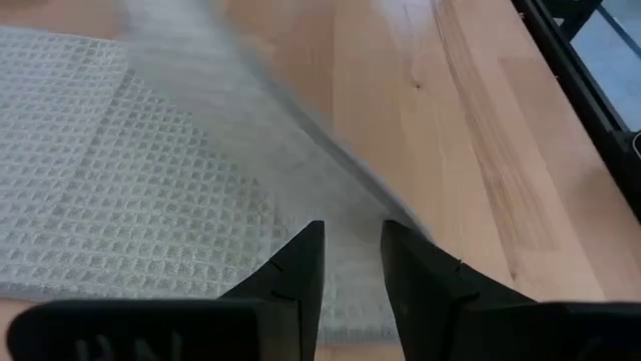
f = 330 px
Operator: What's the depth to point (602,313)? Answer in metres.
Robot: 0.034 metres.
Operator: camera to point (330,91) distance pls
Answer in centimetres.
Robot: 24.1 centimetres.
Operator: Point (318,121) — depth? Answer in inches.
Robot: 8.7 inches.
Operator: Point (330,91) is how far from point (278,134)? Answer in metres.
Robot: 0.061 metres.
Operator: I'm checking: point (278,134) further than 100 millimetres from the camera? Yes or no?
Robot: Yes.
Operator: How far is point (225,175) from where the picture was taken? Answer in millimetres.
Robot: 181 millimetres.
